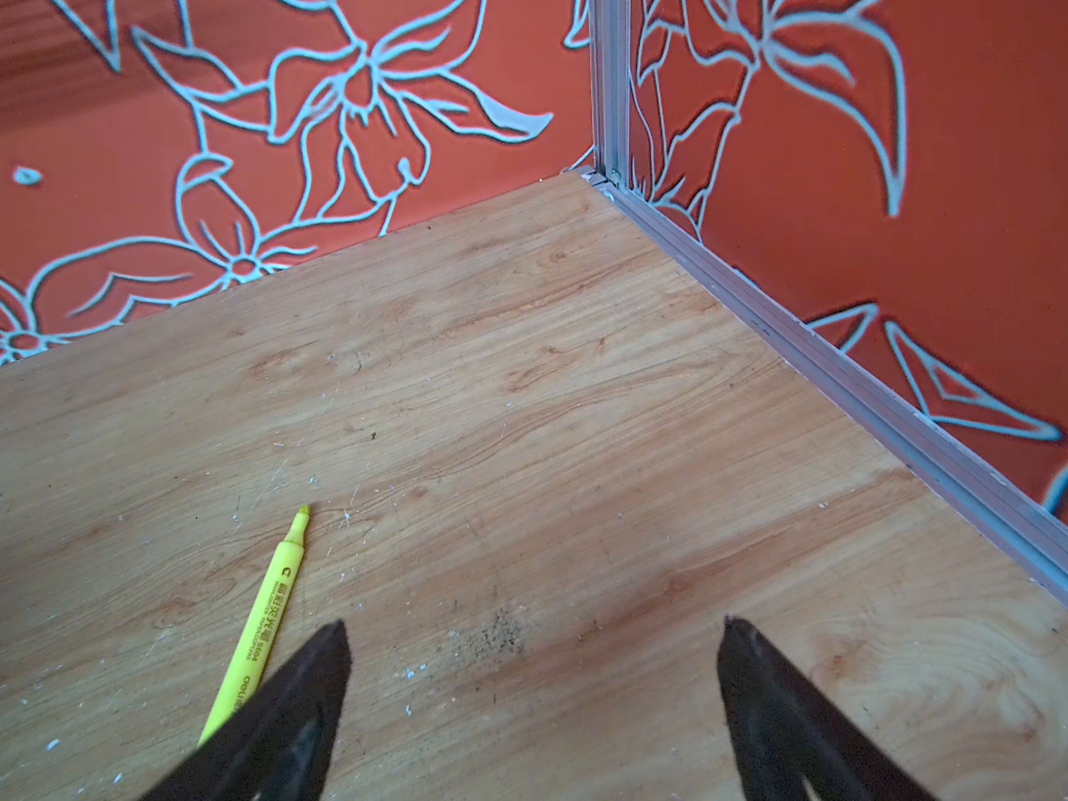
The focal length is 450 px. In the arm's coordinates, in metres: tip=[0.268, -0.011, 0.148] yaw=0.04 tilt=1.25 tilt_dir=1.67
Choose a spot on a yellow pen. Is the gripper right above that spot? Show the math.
Yellow pen: pixel (249, 660)
Spot straight below the gripper: (589, 750)
Error right in the picture ≈ -0.165 m
Error up in the picture ≈ 0.037 m
Picture right, in the arm's axes = (cos(yaw), sin(yaw)) = (cos(0.04), sin(0.04)) = (0.999, 0.040)
Picture up, in the arm's axes = (-sin(yaw), cos(yaw)) = (-0.040, 0.999)
Move = error right × picture right + error up × picture up = -0.165 × (0.999, 0.040) + 0.037 × (-0.040, 0.999) = (-0.166, 0.030) m
Target = tip + move = (0.268, -0.011) + (-0.166, 0.030) = (0.102, 0.019) m
Length of the move = √((-0.166)² + 0.030²) = 0.169 m
Lined up (within 0.02 m)? 0.169 ≥ 0.02, so no
